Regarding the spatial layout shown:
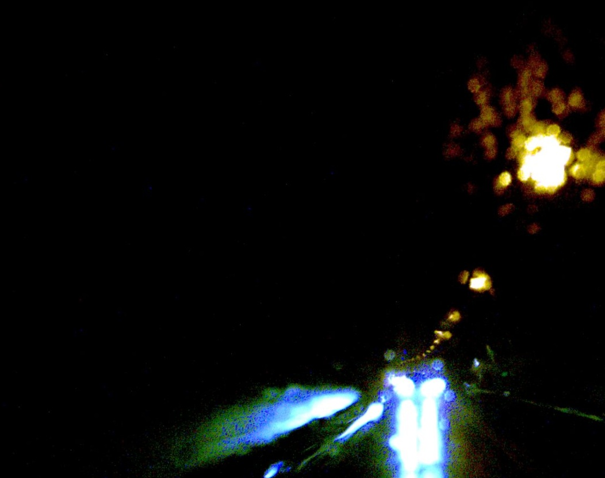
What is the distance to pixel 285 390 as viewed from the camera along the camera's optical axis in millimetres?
13320

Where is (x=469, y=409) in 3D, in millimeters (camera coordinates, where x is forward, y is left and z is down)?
(19350, -6426, 6451)

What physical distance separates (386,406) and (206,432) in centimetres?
1859

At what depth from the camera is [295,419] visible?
45.4 feet

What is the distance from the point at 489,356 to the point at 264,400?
4098cm

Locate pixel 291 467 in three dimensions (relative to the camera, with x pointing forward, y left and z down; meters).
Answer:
(8.73, 0.29, 3.83)

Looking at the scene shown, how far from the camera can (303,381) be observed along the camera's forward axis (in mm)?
15234

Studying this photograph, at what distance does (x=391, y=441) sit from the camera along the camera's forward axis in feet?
39.8

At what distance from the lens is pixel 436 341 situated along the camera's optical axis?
60.3 meters

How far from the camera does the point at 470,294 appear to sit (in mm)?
22901

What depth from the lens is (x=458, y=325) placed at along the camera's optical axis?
38.8 metres

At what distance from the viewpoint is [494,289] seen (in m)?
21.5

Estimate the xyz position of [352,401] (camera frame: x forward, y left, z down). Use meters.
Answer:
(24.20, -2.14, 7.40)

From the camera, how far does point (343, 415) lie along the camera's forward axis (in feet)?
63.3

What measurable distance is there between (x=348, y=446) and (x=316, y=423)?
12.9ft

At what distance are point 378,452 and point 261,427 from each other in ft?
8.33
